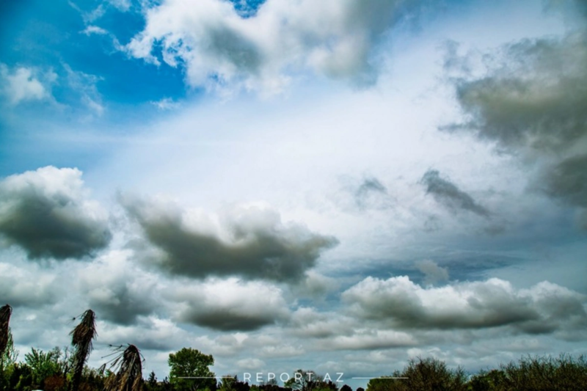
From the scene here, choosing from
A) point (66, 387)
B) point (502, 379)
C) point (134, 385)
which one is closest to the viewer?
point (134, 385)

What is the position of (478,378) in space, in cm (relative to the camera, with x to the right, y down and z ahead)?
(2138, 2117, 4938)

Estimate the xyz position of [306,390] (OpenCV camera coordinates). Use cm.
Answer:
(175, 2658, 5803)

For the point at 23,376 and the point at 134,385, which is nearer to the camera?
the point at 134,385

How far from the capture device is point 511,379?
44.1 meters

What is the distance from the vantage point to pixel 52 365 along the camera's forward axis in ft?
127

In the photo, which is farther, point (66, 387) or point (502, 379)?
point (502, 379)

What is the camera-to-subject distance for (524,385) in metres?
41.2

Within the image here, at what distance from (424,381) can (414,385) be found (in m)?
1.48

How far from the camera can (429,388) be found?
46031mm

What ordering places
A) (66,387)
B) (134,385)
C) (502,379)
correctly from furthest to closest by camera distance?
(502,379) → (66,387) → (134,385)

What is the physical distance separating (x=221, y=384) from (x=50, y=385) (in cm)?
2376

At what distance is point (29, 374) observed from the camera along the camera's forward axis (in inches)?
1330

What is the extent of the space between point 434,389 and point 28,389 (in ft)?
124

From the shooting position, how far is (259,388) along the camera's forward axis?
5281 centimetres

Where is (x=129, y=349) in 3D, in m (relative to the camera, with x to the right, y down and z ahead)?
(-3.14, 2.95, 8.16)

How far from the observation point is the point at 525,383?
41125 mm

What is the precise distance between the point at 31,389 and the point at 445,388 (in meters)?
38.3

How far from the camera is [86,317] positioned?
2181 centimetres

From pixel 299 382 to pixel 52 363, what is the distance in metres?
33.1

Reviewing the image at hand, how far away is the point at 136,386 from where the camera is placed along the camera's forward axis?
8.00 metres

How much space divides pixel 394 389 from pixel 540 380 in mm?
17022
